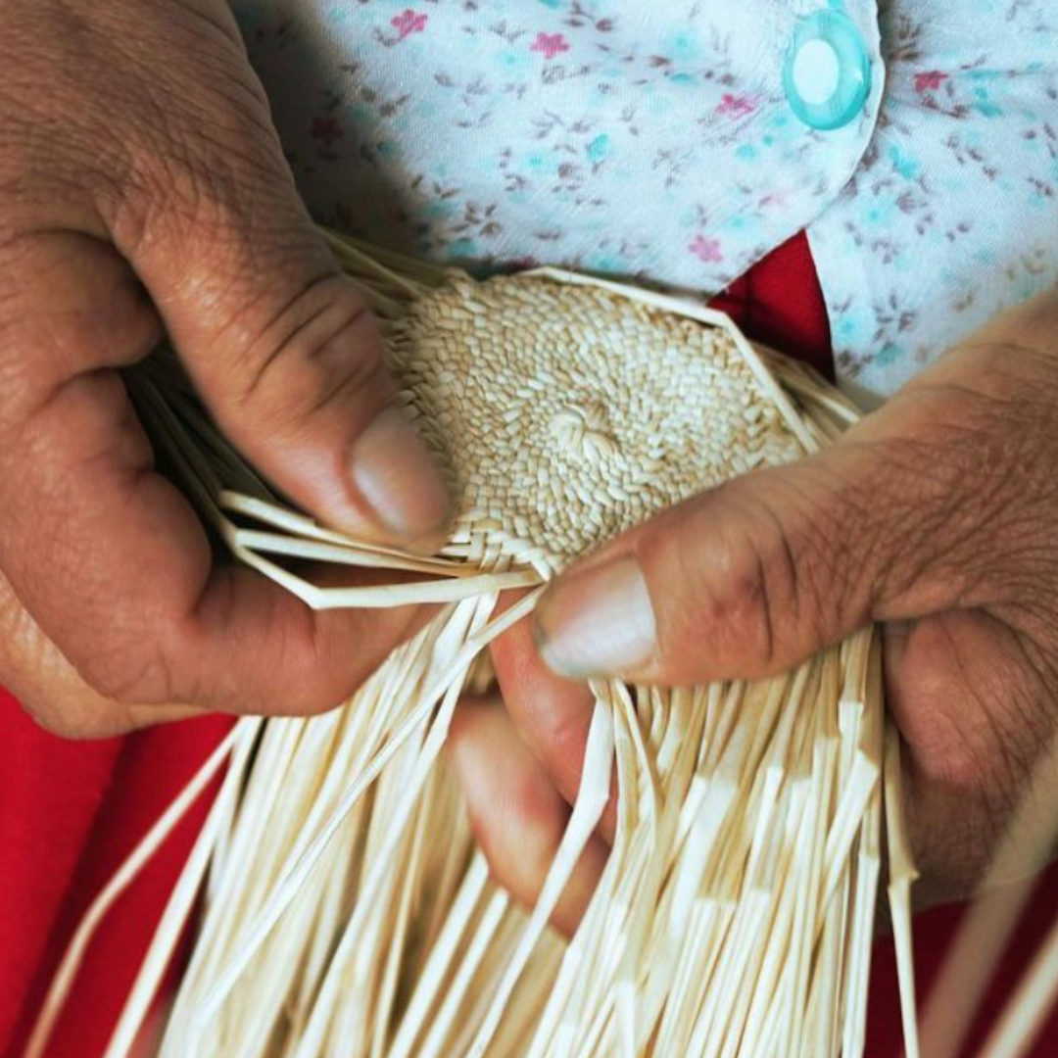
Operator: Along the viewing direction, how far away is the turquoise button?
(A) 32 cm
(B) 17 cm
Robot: A
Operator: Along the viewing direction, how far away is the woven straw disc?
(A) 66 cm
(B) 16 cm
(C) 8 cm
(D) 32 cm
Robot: D
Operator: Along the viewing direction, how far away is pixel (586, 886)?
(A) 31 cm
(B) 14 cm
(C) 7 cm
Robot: A
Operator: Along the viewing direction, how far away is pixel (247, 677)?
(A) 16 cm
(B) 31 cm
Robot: B
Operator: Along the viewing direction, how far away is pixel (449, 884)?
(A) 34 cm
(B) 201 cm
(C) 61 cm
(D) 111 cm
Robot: A
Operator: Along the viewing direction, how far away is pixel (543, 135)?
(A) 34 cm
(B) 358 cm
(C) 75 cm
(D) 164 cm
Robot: A
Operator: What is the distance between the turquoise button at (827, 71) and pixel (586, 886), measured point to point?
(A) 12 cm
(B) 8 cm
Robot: A
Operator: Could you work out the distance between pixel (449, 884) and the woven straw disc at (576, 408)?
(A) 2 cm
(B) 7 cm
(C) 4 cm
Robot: B
